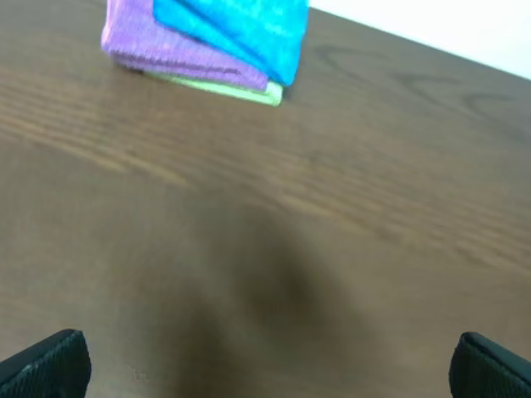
1. Would the hand remain short of the blue cloth at (x=247, y=22) following a 0.6 m forward move along its axis? True or false?
False.
2. How far do I need to slide sideways to line up with the blue cloth at (x=247, y=22)?
0.017 m left.
3. To center the gripper's aim on the blue cloth at (x=247, y=22), which vertical direction in the camera picture?
Up.
